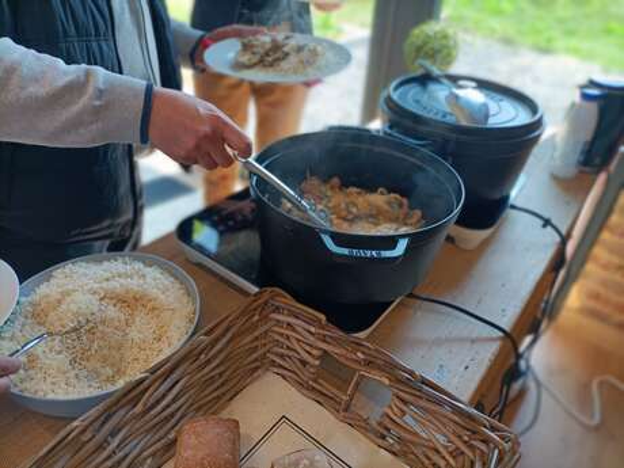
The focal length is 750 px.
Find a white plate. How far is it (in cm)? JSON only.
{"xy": [101, 396], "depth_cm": 94.6}
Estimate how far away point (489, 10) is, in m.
1.835
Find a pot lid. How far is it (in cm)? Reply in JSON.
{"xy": [440, 114], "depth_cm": 127.3}
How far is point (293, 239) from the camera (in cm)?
101.2
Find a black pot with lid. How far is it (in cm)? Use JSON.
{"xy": [468, 143], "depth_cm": 118.4}
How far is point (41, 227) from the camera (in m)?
1.221
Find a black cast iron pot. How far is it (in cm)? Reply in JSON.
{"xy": [341, 250], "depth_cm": 97.4}
